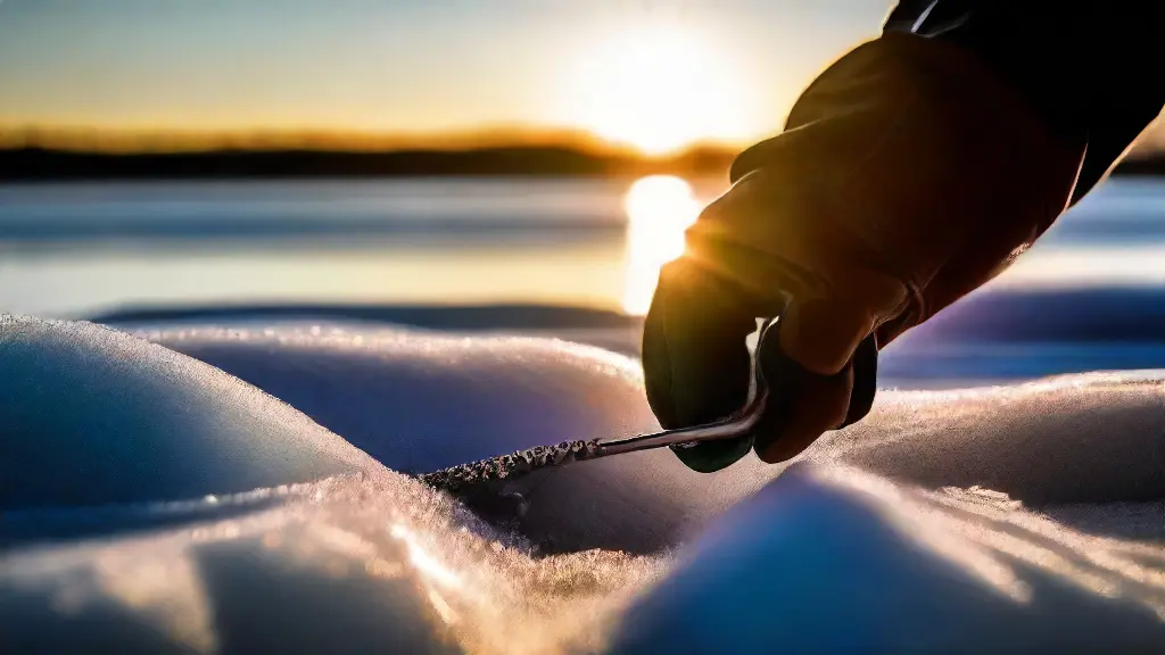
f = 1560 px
Q: Q: distance between the metal tool at x=605, y=447 and the brown leather glove at x=850, y=240 (centimeters)?
A: 12.3 cm.
Q: Can you tell how far the brown leather glove is from the camera (centimeters)?
A: 56.4 cm.
Q: How far does the camera sit from the metal tool (centimeters)?
A: 60.3 cm.
